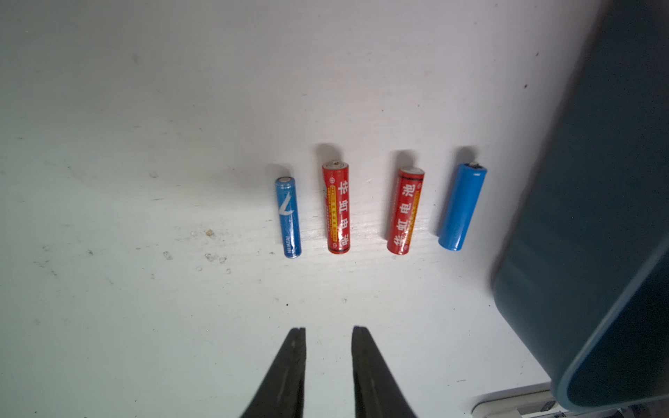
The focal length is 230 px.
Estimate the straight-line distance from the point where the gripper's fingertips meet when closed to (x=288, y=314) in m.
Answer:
0.076

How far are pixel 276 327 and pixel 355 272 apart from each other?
6.8 cm

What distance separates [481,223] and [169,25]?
18.8 centimetres

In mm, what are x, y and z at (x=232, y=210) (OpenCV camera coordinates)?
(-53, 2, 125)

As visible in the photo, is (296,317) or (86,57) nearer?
(86,57)

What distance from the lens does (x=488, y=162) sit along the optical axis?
5.29 inches

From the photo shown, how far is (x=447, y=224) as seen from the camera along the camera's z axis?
0.456 ft

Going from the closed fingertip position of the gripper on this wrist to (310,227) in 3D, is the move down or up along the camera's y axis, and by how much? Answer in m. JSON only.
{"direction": "up", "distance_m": 0.039}

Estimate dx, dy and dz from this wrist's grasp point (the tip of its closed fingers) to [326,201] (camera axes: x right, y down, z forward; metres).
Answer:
(-0.003, -0.053, 0.026)

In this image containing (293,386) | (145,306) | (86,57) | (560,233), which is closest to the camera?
(293,386)

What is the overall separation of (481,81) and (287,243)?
12.5cm

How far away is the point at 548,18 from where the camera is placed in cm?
10.7

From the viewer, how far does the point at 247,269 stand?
0.466ft

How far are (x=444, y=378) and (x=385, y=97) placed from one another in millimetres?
248

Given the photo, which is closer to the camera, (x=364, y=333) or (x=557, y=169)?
(x=364, y=333)

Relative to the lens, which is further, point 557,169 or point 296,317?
point 296,317

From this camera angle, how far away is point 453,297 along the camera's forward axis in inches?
7.05

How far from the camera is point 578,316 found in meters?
0.111

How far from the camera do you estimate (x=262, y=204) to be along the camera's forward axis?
126 mm

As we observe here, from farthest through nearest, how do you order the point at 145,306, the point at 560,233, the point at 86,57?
the point at 145,306 → the point at 560,233 → the point at 86,57

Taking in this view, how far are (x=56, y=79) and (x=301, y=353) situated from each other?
0.453 feet

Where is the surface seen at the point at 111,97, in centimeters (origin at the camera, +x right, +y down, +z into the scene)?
(-9.2, -4.2, 9.7)

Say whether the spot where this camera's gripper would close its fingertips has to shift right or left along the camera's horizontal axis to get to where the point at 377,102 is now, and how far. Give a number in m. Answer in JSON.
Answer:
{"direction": "right", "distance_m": 0.022}

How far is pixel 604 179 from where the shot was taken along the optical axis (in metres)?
0.104

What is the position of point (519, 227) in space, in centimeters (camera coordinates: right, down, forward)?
(11.8, 1.3, 14.7)

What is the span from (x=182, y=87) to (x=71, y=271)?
115mm

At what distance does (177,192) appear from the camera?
117 mm
